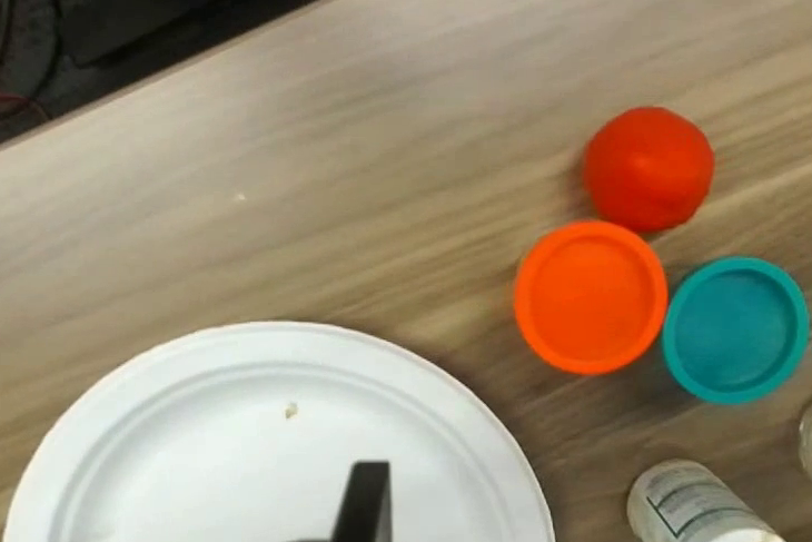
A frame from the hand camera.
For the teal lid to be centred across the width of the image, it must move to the left.
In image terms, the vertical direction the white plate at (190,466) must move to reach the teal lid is up.
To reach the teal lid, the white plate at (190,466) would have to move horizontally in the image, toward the right.
